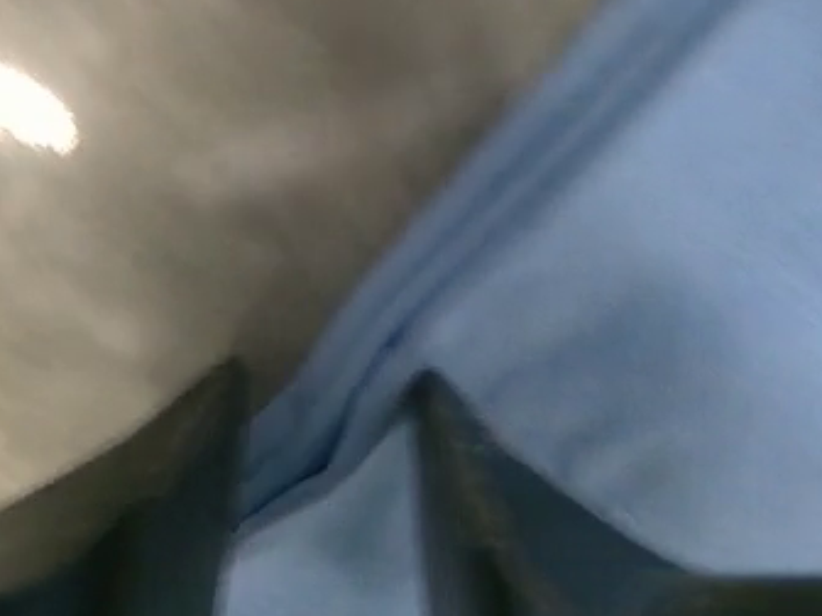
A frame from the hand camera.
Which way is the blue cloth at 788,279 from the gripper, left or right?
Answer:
right
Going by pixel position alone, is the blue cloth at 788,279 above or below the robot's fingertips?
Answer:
above
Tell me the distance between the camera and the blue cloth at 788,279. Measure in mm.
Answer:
145 mm
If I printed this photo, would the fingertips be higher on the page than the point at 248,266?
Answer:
no
